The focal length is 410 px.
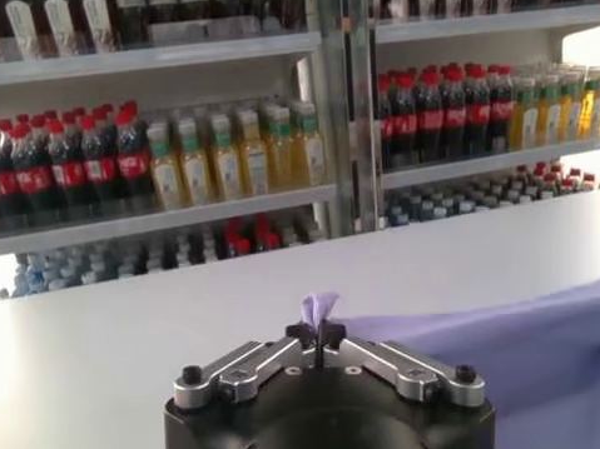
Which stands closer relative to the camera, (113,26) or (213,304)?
(213,304)

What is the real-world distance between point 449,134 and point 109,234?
0.897m

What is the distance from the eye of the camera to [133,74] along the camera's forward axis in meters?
1.184

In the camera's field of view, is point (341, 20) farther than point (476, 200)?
No

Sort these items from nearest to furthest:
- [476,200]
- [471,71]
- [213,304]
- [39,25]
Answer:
[213,304], [39,25], [471,71], [476,200]

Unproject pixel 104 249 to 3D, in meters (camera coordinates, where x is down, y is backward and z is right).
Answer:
(0.070, -1.145, -0.550)

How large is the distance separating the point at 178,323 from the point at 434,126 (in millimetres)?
924

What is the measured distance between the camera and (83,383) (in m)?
0.305

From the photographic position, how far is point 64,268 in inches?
40.63

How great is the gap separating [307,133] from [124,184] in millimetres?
453

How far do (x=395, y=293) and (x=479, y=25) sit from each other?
3.087 feet

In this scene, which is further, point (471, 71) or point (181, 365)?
point (471, 71)

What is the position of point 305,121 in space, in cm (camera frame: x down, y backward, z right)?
(-25.0, -101.3, 1.2)

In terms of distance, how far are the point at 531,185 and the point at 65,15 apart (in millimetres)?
1348

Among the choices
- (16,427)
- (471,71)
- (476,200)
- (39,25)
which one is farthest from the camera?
(476,200)

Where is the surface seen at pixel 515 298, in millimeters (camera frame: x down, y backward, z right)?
(64, -360, 187)

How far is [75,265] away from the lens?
3.492 ft

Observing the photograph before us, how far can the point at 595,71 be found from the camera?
1.176 m

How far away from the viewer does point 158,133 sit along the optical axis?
0.942 meters

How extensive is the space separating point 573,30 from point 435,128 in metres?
0.785

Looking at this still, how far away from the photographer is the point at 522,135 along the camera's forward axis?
1163 millimetres

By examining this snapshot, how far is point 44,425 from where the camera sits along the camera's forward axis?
0.880 ft

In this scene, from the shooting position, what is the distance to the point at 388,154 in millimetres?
1094
